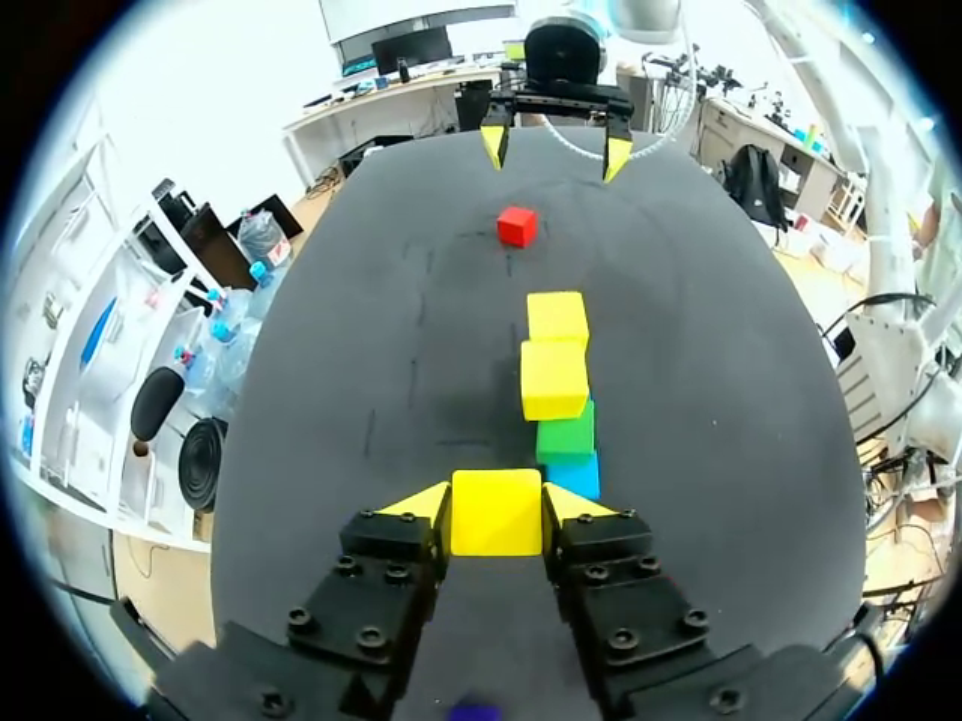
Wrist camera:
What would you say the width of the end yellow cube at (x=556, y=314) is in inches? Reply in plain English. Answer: 1.2 inches or so.
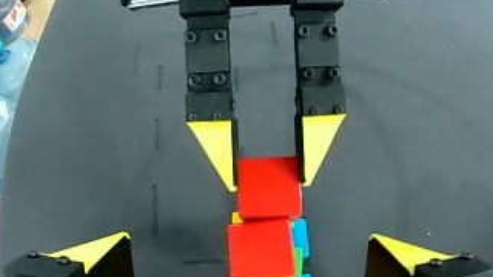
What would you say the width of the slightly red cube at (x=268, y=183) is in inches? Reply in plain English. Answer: 1.3 inches or so.
